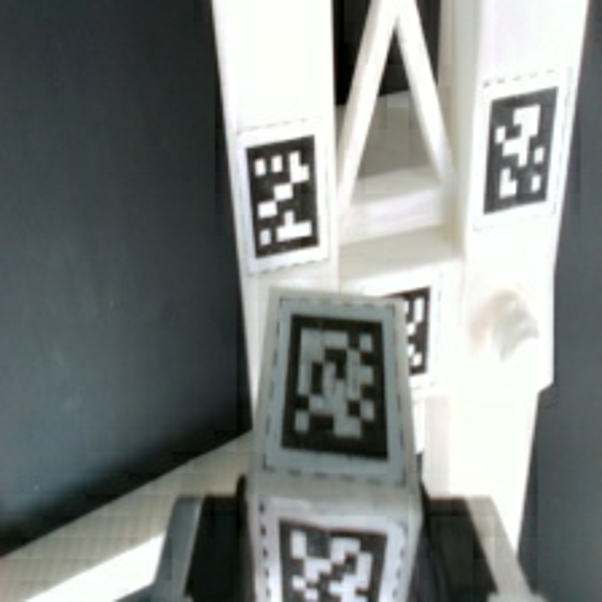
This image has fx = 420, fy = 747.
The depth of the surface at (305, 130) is 12.4 centimeters.
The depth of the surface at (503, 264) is 13.9 centimeters.
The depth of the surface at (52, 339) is 25.2 centimeters.
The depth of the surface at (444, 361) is 15.0 centimeters.
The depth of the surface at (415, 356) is 15.0 centimeters.
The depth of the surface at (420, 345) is 14.8 centimeters.
